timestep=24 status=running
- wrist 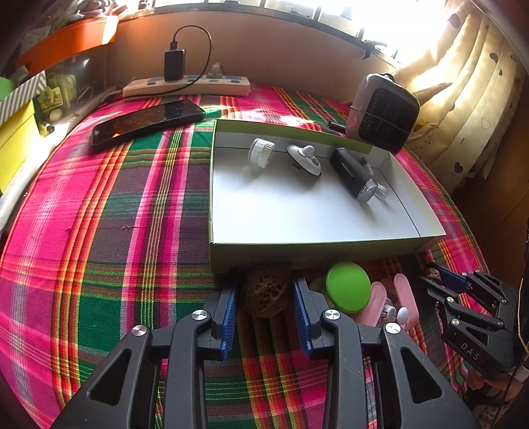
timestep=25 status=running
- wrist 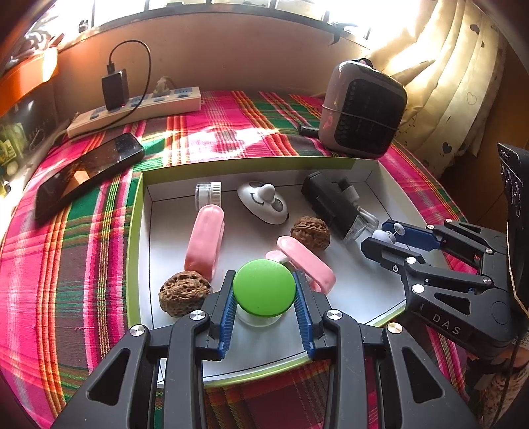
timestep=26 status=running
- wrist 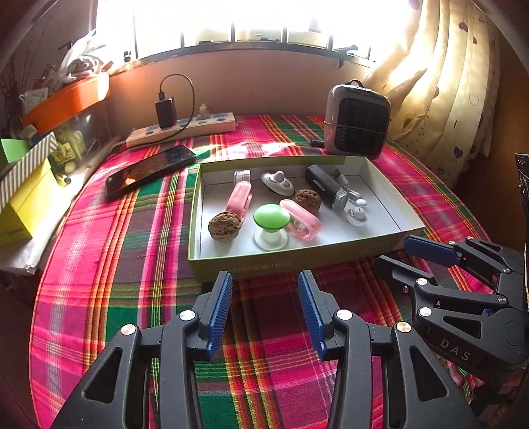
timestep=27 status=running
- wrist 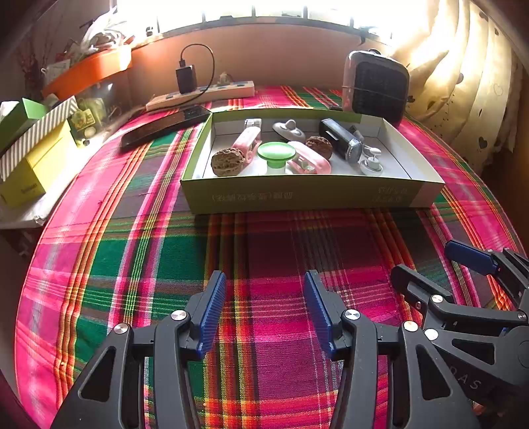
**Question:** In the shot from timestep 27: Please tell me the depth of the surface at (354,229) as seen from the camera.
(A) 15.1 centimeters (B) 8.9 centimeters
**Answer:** A

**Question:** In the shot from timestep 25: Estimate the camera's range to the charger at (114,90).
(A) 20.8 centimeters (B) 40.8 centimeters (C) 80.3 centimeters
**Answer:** A

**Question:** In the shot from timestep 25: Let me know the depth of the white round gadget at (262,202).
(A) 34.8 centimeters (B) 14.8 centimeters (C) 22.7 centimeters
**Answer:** B

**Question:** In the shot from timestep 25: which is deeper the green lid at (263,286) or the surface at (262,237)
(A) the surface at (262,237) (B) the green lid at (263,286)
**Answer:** A

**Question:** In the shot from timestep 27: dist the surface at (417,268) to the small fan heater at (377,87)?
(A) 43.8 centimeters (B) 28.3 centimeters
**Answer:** B

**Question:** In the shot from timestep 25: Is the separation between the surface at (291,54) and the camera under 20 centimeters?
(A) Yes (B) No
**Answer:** B

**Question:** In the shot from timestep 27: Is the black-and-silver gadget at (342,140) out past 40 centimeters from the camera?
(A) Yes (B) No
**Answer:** B

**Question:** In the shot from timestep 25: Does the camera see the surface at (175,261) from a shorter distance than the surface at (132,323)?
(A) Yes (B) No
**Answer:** B

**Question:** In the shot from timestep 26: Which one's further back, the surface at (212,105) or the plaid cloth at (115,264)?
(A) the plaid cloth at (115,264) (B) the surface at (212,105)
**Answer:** B

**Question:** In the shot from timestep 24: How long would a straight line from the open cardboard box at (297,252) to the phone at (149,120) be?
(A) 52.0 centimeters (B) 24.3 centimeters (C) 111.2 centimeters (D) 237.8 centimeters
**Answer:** B

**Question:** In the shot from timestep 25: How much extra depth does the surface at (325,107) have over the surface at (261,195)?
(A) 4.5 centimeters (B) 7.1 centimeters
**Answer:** B

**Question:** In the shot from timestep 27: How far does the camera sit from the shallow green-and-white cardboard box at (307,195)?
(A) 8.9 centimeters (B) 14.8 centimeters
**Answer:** B

